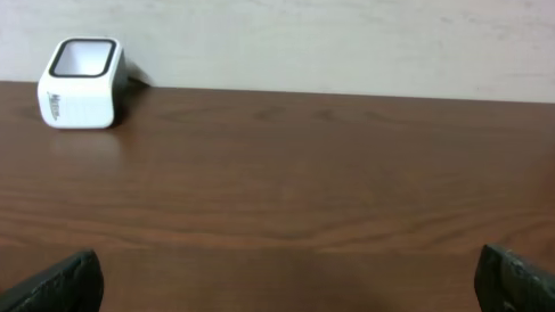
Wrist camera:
Quick one: depth of pixel (140, 256) (m)? Number only.
0.309
depth from camera for pixel (494, 40)
Report lengths in m. Number only.
0.567
depth of pixel (290, 75) relative to pixel (21, 264), how much more
Report lengths in m. Number only.
0.300
depth of pixel (324, 310)
Report lengths in m. Number only.
0.275
Compute the depth of pixel (324, 290) in camera coordinates. Report lengths in m. Number only.
0.290
Measure pixel (21, 264) to pixel (140, 256), straight line. Report lengths in m. Number only.
0.091
